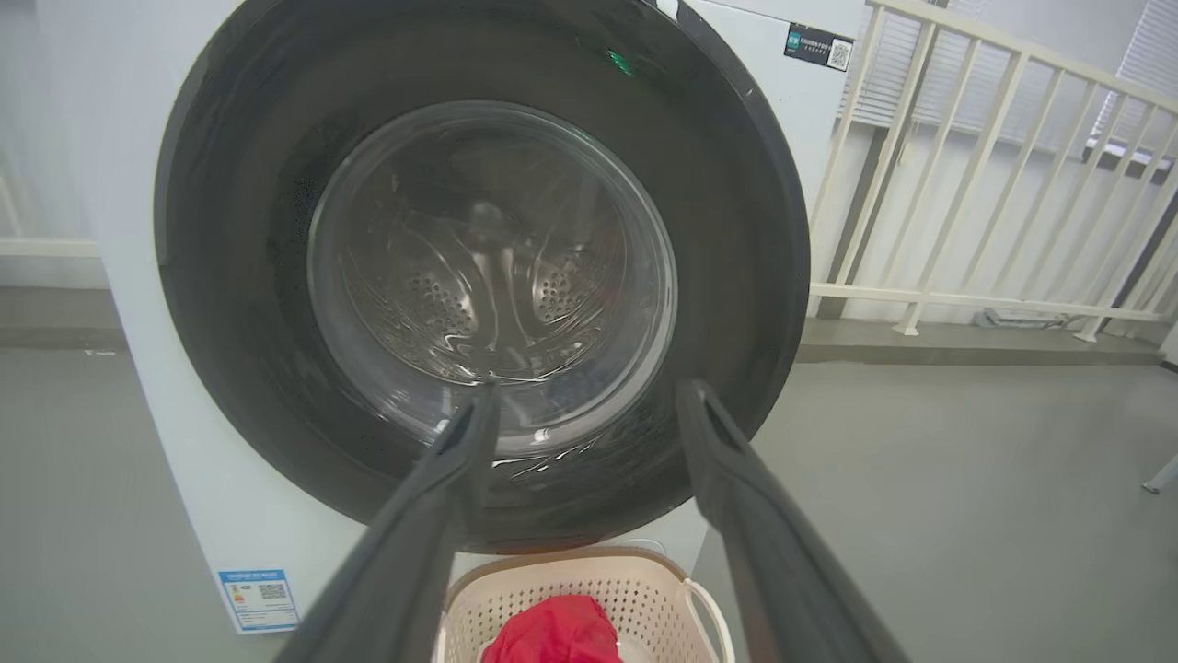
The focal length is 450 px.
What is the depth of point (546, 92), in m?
0.33
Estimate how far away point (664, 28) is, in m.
0.29
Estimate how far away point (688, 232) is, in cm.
38.9
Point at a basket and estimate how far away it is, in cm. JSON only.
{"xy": [628, 576], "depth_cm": 59.6}
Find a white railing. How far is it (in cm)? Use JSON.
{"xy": [971, 270], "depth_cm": 171.8}
